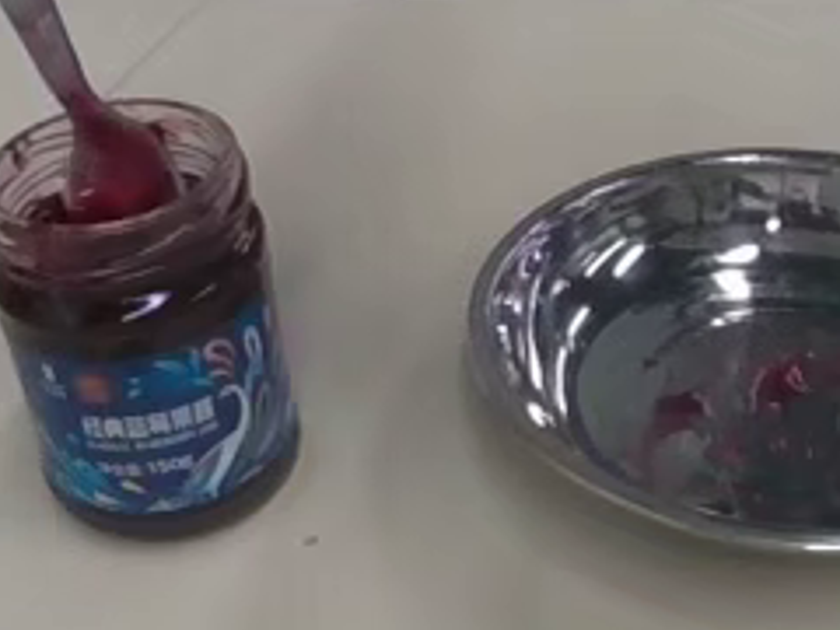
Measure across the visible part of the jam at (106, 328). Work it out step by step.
True size ≈ 5.1 cm
Opposite edges: (12, 348), (269, 294)
Size in pixels = √((269 − 12)² + (348 − 294)²) = 263 px
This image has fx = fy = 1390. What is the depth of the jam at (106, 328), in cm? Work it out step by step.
Depth = focal length × true size ÷ size in pixels = 1390 × 5.1 ÷ 263 = 27.0 cm
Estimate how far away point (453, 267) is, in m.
0.365
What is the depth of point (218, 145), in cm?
27.5
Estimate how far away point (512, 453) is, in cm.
30.7
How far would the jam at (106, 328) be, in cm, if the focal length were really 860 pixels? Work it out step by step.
Depth = focal length × true size ÷ size in pixels = 860 × 5.1 ÷ 263 = 16.7 cm
